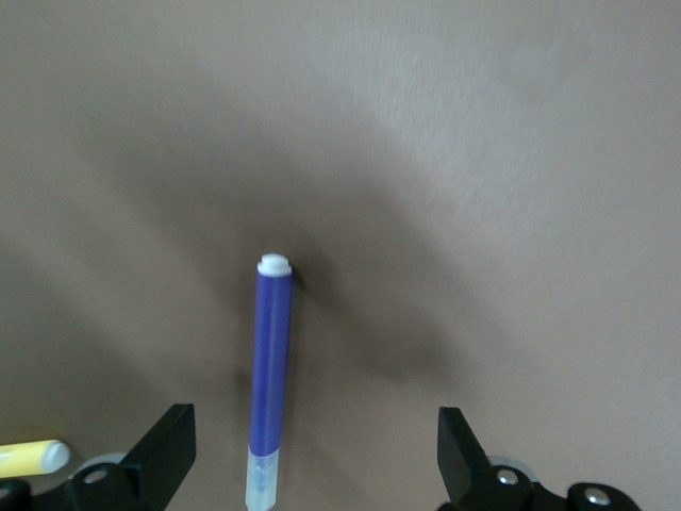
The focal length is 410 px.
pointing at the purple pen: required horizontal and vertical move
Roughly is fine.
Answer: You'd go 1 in left and 0 in up.
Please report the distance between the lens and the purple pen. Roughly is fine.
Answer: Approximately 7 in.
